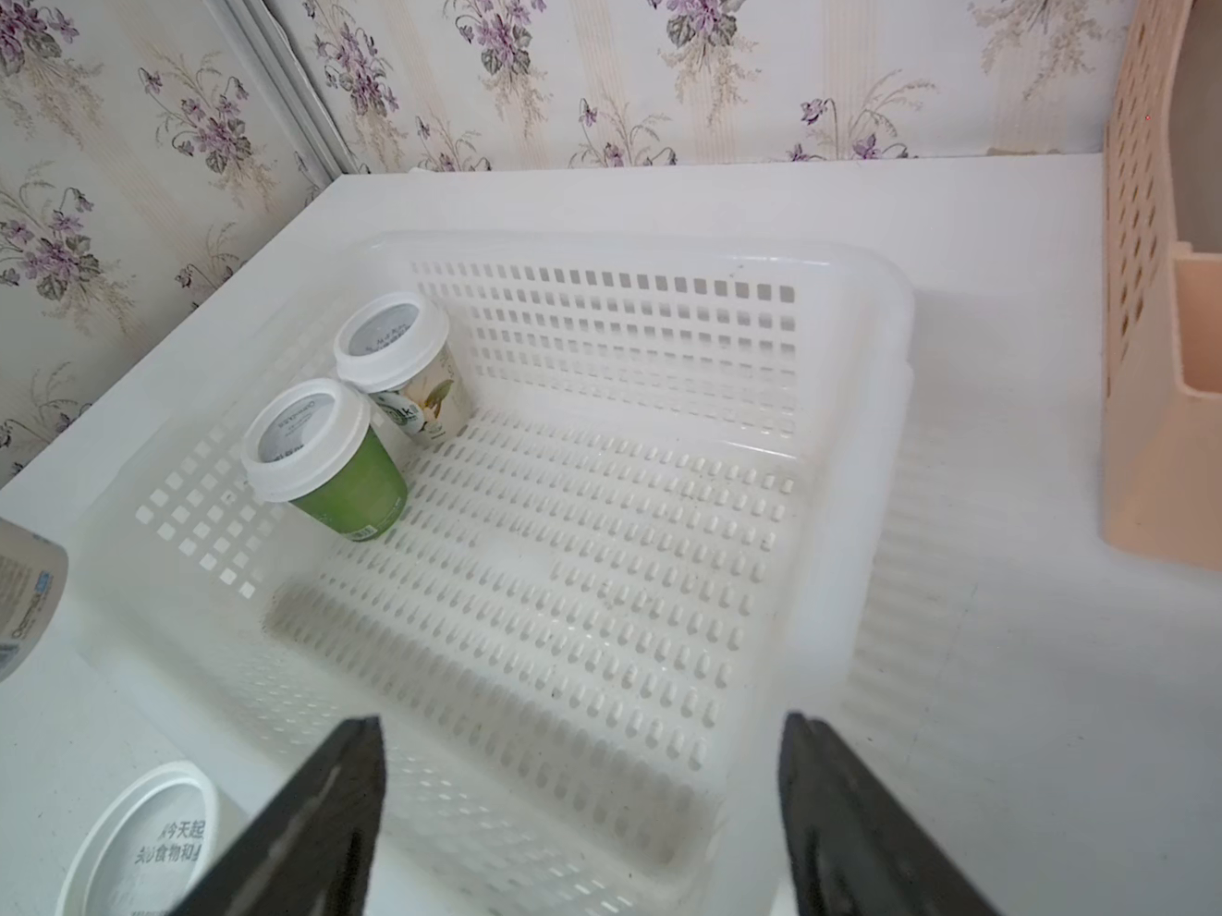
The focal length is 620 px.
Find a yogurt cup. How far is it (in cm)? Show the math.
Position in the image: (394, 360)
Edge pixels: (356, 312), (472, 412)
Span in pixels = sqrt((472 - 356)**2 + (412 - 312)**2) = 153 px
Physical span ~ 9.7 cm
Distance from the camera = focal length * physical span / span in pixels = 620 * 9.7 / 153 = 39.3 cm
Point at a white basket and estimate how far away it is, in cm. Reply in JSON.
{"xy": [604, 599], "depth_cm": 31.1}
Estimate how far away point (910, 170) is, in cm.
46.9
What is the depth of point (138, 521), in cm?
32.2
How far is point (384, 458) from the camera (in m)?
0.37
